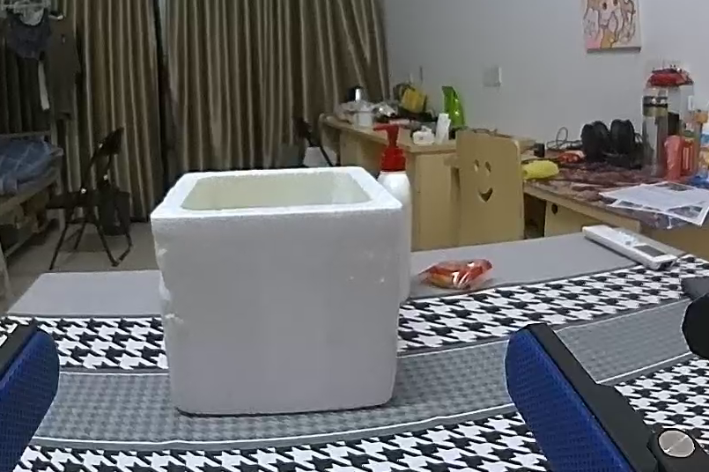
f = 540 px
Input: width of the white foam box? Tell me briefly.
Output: The white foam box is approximately 17.0 cm in width.
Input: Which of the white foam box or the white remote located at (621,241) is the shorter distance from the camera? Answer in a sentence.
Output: Comparing how far the white foam box and the white remote located at (621,241) are from the camera, the nearer is the white foam box.
